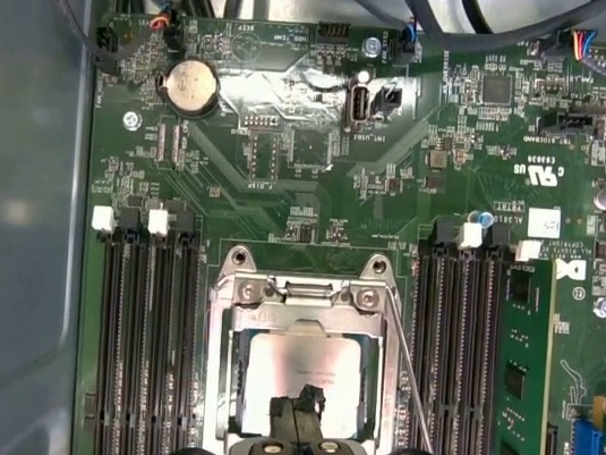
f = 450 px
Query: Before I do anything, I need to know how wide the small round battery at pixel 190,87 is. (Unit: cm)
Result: 2 cm
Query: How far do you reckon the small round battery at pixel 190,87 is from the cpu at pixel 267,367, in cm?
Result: 11 cm
